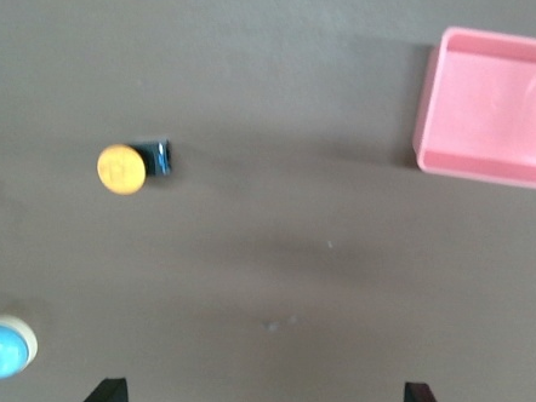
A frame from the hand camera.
If the frame stays fixed, which way must the picture move to put the pink box at <518, 112> in the centre, right or left?
Left.

When adding a border on one side to centre the yellow button at <121, 170>, which side gets the border, right or left?
Left.

